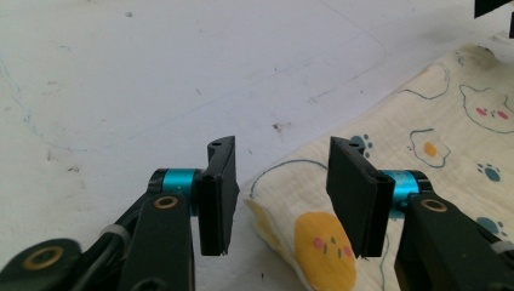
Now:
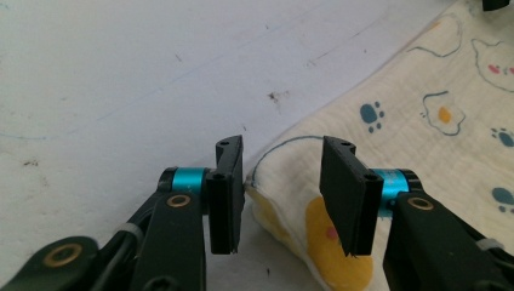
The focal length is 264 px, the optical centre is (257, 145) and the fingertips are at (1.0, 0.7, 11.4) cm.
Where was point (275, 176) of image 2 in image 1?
[270, 190]
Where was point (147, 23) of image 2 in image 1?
[175, 63]
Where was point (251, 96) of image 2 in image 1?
[258, 125]
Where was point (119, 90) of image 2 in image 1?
[148, 115]
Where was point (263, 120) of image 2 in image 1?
[267, 146]
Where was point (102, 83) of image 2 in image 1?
[135, 109]
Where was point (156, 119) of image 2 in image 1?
[176, 140]
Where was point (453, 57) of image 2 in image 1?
[440, 100]
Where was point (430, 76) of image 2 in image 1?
[417, 115]
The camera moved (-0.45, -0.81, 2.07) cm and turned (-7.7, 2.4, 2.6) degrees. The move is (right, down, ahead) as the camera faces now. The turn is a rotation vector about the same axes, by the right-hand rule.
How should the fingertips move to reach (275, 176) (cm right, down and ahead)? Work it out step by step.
In image 1: (270, 190)
Lens distortion: small
Without the rotation = (270, 190) rotated by (7.7, -2.4, -2.6) degrees = (260, 154)
Shift in y = 154 - 176 = -22 px
Pixels from centre = 154 - 145 = 9 px
Depth = (focal length · move down - pixels from centre · move ahead) / shift = (264 · (-0.81) - 9 · 2.07) / (-22) = (-213.84 - 18.63) / (-22) = -232.47 / (-22) = 10.6 cm
Right of the camera = (x - centre x) · depth / focal length = (275 - 257) · 10.6 / 264 = 0.7 cm
Down from the camera = (y - centre y) · depth / focal length = (176 - 145) · 10.6 / 264 = 1.2 cm
From the fingertips = (right, down, depth) - fingertips = (0.7, 1.2, 10.6) - (1.0, 0.7, 11.4) = (-0.3, 0.5, -0.8) cm
Between the fingers? yes
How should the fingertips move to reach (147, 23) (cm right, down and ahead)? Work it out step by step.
In image 1: (175, 63)
Lens distortion: small
Without the rotation = (175, 63) rotated by (7.7, -2.4, -2.6) degrees = (153, 25)
Shift in x = 153 - 147 = 6 px, too small to triangulate
Depth by eye ≈ 15.4 cm
Right of the camera = (x - centre x) · depth / focal length = (147 - 257) · 15.4 / 264 = -6.4 cm
Down from the camera = (y - centre y) · depth / focal length = (23 - 145) · 15.4 / 264 = -7.1 cm
From the fingertips = (right, down, depth) - fingertips = (-6.4, -7.1, 15.4) - (1.0, 0.7, 11.4) = (-7.4, -7.8, 4.0) cm
Between the fingers? no
